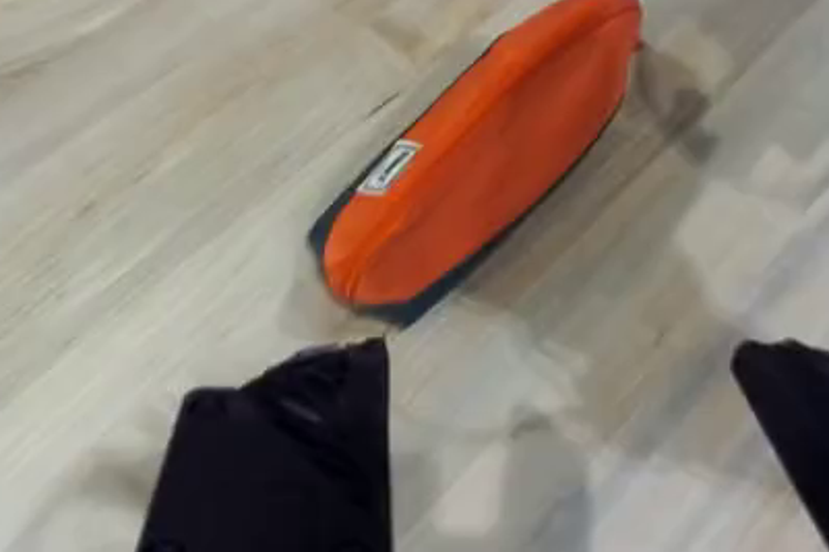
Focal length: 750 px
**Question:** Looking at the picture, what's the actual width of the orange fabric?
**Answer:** Approx. 7.6 cm

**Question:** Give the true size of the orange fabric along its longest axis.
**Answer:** Approx. 22.3 cm

